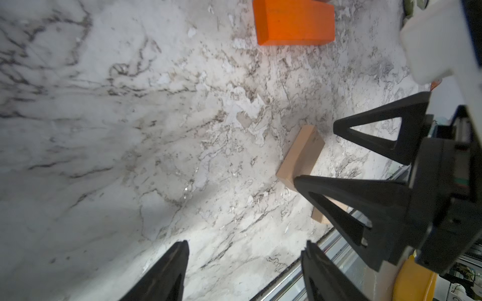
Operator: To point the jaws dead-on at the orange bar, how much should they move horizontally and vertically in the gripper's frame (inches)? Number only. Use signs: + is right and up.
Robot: [1.5, 4.5]
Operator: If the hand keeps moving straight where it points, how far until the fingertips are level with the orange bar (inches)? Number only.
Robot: 3.9
